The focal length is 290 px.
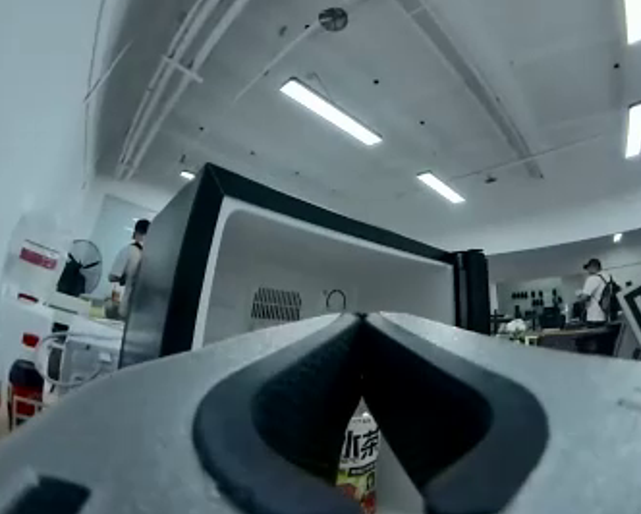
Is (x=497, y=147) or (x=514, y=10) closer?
(x=514, y=10)

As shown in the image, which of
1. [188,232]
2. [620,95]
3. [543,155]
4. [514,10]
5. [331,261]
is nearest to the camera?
[188,232]

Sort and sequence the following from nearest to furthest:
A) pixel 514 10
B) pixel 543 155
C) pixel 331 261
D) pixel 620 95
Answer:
pixel 331 261
pixel 514 10
pixel 620 95
pixel 543 155

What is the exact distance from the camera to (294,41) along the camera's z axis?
5.978 ft

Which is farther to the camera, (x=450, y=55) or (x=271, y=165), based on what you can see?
(x=271, y=165)

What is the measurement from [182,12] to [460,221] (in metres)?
5.446

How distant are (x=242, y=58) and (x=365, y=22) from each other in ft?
5.090

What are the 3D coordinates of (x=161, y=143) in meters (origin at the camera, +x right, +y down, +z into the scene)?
(-3.093, -1.977, 4.968)

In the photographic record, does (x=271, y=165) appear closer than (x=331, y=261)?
No

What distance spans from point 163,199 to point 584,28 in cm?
662.0

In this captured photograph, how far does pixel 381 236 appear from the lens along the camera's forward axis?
35.9cm

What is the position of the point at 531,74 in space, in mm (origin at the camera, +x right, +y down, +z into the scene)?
(2258, -1833, 2174)

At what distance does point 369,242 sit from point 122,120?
16.248ft

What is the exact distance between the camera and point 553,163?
3.732 m

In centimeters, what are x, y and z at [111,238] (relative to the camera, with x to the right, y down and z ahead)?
(-360.7, -13.6, 461.9)

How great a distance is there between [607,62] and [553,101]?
0.808m

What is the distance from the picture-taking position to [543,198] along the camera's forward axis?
4.208 m

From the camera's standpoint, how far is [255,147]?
491.2 cm

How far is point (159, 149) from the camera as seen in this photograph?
5022mm

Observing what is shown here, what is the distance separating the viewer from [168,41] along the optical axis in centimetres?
246.9

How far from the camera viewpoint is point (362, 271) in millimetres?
537

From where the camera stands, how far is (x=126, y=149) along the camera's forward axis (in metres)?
3.671

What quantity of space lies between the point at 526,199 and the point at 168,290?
18.812 ft
